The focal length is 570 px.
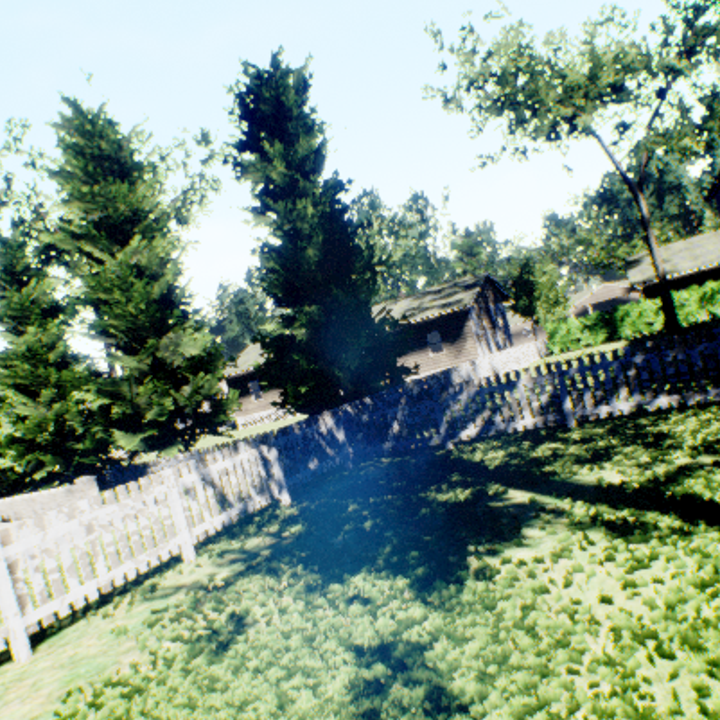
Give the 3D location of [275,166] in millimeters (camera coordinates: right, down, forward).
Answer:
(-2594, -5787, 17808)

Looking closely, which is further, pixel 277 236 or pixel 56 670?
pixel 277 236

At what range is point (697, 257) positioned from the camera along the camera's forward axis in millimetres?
37690

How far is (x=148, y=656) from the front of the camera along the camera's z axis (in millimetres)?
5123

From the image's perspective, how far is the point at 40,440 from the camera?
70.8 ft

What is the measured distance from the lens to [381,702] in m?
3.57

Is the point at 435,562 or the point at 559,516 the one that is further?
the point at 559,516

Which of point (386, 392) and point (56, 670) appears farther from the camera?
point (386, 392)

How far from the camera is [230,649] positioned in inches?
192

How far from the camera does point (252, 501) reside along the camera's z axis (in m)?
9.93

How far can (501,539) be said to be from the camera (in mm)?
6169

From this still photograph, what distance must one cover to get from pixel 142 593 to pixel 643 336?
31848mm

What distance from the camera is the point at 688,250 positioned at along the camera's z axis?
130 ft

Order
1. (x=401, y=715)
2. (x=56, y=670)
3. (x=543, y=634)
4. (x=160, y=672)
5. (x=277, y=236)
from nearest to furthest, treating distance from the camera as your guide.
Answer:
1. (x=401, y=715)
2. (x=543, y=634)
3. (x=160, y=672)
4. (x=56, y=670)
5. (x=277, y=236)

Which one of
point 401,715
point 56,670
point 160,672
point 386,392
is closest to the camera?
point 401,715

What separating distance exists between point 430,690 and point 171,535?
5676 mm

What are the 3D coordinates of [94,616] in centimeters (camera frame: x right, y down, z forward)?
(-337, 326, 695)

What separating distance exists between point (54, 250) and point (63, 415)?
67.3ft

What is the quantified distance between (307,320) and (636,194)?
74.4 ft

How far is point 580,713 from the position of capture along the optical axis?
10.2ft

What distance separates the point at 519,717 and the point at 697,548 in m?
2.45

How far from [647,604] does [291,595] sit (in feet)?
11.3

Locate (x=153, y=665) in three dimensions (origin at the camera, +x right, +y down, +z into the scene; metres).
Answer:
(-1.90, 2.82, 5.04)
